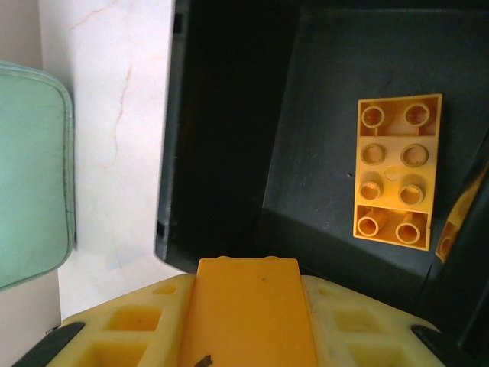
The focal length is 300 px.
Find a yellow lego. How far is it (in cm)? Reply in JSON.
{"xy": [248, 306], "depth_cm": 7.3}
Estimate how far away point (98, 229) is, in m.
0.362
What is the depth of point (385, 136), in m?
0.127
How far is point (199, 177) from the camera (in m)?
0.146
